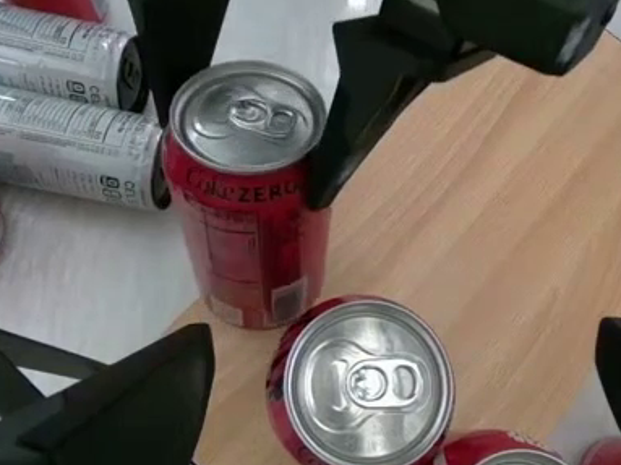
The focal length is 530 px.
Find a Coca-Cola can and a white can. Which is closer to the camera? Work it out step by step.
Coca-Cola can: pixel (360, 371), depth ~ 17.0 cm
White can: pixel (54, 145), depth ~ 29.6 cm
Depths: 17.0 < 29.6
Closer: Coca-Cola can
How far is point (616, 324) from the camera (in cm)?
10.7
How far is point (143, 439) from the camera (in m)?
0.075
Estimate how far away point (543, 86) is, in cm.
36.5
